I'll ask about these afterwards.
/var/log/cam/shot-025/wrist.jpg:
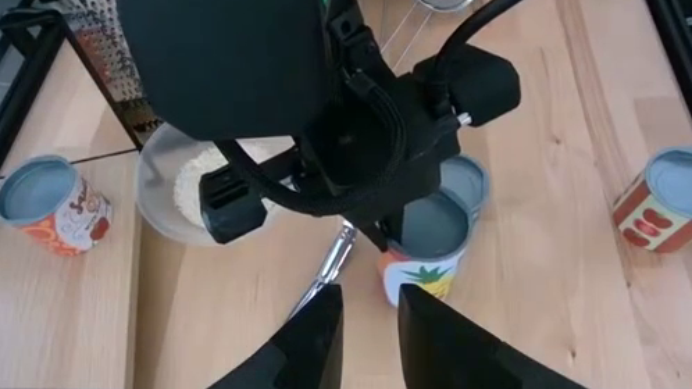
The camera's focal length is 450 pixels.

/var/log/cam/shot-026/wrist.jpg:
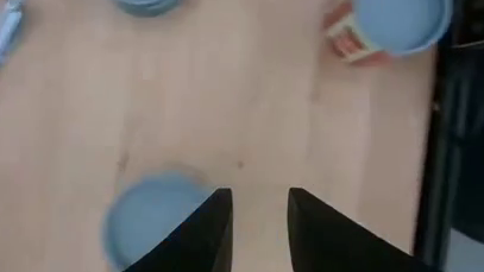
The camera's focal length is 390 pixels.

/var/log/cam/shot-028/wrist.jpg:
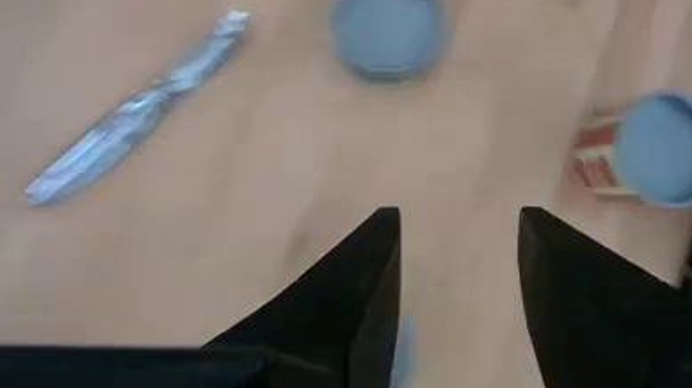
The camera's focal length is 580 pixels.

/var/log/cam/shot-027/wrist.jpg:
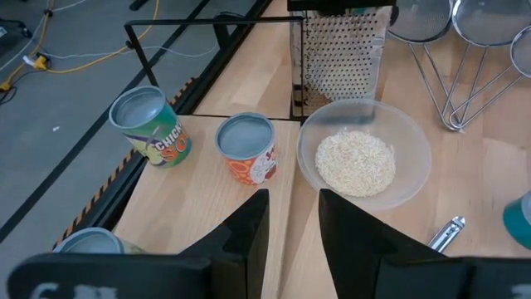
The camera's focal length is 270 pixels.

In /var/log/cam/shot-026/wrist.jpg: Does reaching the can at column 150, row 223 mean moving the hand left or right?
left

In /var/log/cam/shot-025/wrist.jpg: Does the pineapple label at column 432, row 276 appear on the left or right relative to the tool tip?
right

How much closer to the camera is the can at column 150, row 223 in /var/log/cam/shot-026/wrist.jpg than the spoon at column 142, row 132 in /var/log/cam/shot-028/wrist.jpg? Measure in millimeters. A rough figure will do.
129

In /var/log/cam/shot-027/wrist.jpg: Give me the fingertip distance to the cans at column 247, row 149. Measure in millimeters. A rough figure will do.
185

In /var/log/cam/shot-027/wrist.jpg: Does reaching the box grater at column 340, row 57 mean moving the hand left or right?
right

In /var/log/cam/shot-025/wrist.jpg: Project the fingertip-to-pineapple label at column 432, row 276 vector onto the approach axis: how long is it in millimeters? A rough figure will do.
178

